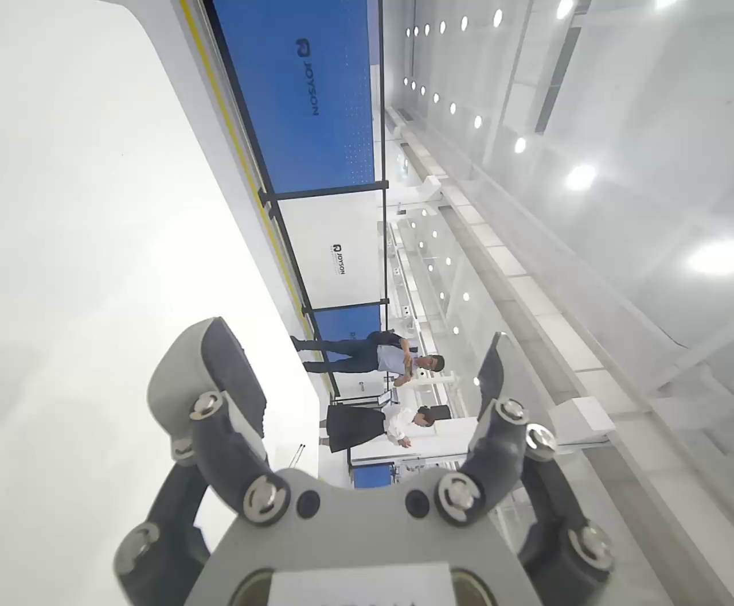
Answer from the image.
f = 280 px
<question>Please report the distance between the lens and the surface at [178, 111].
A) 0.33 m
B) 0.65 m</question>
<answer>A) 0.33 m</answer>
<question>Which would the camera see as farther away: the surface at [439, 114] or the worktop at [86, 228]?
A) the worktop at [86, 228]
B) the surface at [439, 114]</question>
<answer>B) the surface at [439, 114]</answer>
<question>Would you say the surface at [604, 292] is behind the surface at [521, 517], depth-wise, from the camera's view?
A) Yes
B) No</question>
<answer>B) No</answer>
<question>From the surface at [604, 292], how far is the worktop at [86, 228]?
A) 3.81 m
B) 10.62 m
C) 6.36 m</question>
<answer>A) 3.81 m</answer>
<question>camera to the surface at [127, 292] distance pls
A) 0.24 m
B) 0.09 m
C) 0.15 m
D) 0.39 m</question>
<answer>A) 0.24 m</answer>
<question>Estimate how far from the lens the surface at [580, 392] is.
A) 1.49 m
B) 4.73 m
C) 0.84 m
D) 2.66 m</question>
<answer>D) 2.66 m</answer>
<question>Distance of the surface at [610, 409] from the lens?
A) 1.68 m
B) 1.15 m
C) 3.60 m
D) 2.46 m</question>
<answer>D) 2.46 m</answer>
